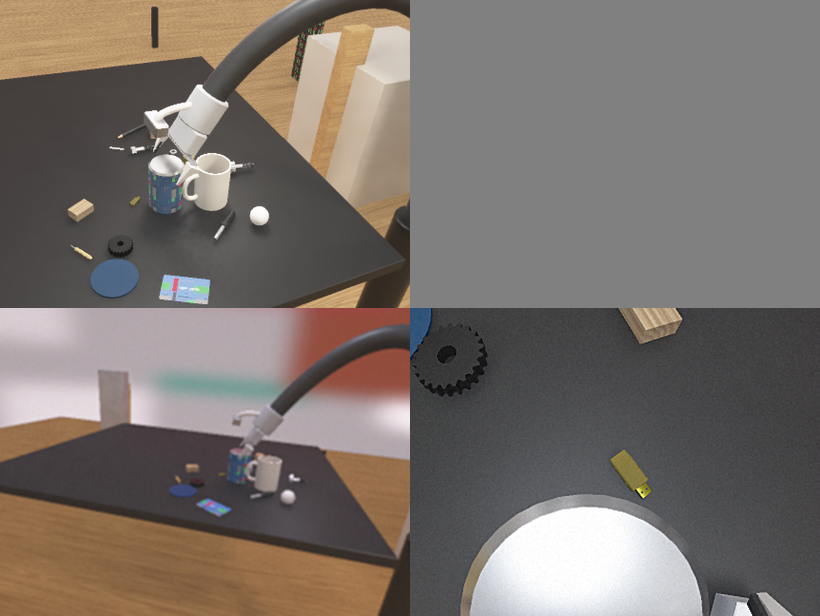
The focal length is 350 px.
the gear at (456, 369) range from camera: 0.191 m.
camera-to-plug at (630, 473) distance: 0.203 m.
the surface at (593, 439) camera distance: 0.209 m.
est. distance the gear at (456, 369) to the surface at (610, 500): 0.150 m.
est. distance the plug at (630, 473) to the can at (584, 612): 0.122 m.
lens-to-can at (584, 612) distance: 0.086 m.
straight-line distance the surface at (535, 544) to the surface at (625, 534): 0.024 m.
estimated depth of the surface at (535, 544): 0.088 m.
